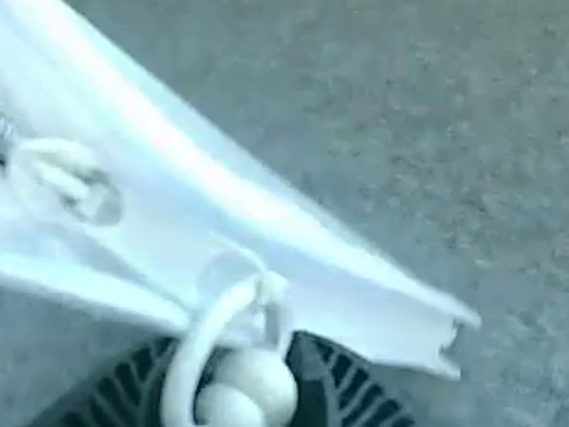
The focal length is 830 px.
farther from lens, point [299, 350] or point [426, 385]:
point [426, 385]
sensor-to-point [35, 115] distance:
11.9cm
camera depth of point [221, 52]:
40.1cm
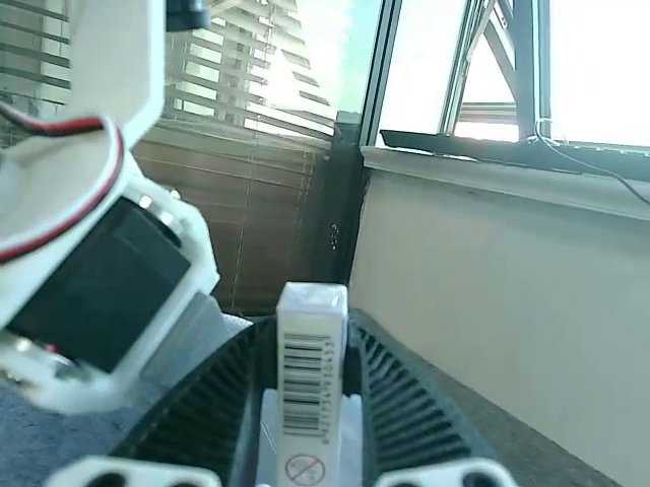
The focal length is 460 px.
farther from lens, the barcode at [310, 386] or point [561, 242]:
point [561, 242]
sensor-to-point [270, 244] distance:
71.5cm
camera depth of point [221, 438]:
8.4cm
